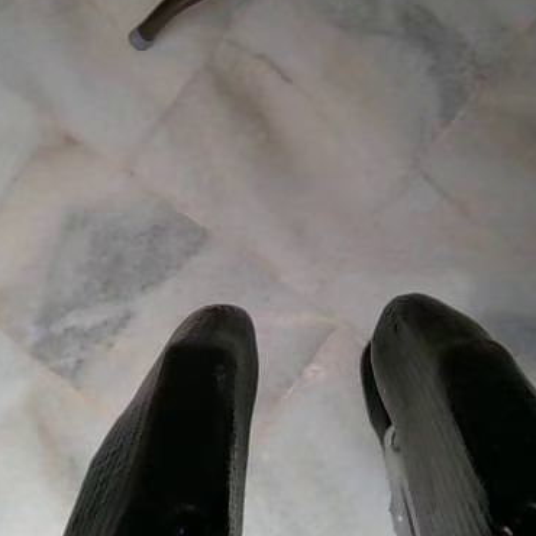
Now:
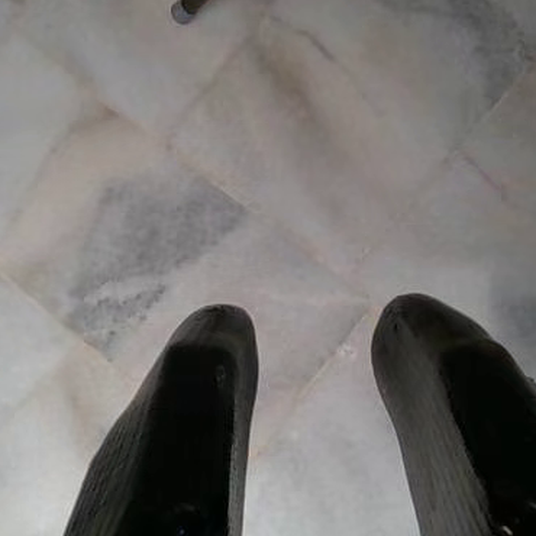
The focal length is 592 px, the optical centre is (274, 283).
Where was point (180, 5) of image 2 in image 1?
[137, 31]
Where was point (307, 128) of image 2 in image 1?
[268, 150]
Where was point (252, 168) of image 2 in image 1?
[215, 192]
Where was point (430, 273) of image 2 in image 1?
[394, 290]
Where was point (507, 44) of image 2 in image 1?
[460, 64]
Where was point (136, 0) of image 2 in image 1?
[94, 28]
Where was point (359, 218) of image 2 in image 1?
[322, 238]
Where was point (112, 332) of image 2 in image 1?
[79, 360]
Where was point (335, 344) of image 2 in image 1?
[302, 364]
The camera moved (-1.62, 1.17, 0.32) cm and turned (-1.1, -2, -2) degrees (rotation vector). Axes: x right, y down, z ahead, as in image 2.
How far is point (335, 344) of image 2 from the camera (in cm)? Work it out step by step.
Same point in image 1: (302, 364)
Lens distortion: small
Corrected for the turn = (302, 364) rotated by (1.1, 2, 2) degrees = (320, 354)
Parallax in x = 320 - 335 = -15 px
Pixels from centre = 320 - 274 = 46 px
Depth = (focal length * move right - pixels from centre * move ahead) / parallax = (592 * (-1.62) - 46 * 0.32) / (-15) = (-959.04 - 14.72) / (-15) = -973.76 / (-15) = 64.9 cm
